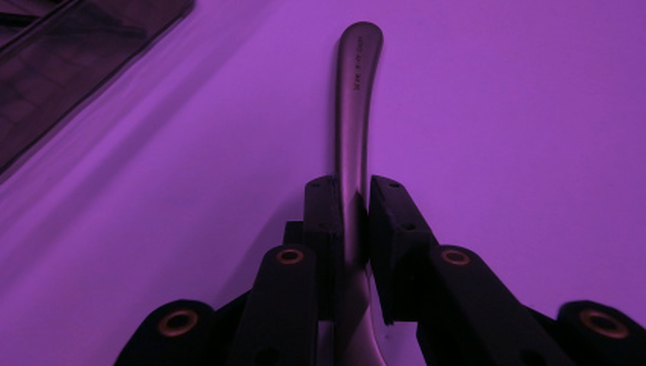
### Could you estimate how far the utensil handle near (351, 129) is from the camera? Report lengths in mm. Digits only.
116

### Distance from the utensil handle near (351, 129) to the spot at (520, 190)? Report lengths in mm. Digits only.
67

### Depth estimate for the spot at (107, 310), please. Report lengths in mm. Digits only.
101

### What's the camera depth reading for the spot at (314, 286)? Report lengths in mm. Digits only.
61

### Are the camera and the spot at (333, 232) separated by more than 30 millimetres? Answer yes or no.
Yes.

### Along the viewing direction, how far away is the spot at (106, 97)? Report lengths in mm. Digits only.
130

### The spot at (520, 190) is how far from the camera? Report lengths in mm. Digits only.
122

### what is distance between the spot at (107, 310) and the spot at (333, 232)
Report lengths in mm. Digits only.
79

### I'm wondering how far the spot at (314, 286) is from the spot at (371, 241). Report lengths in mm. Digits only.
34

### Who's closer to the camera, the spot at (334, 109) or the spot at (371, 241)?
spot at (371, 241)

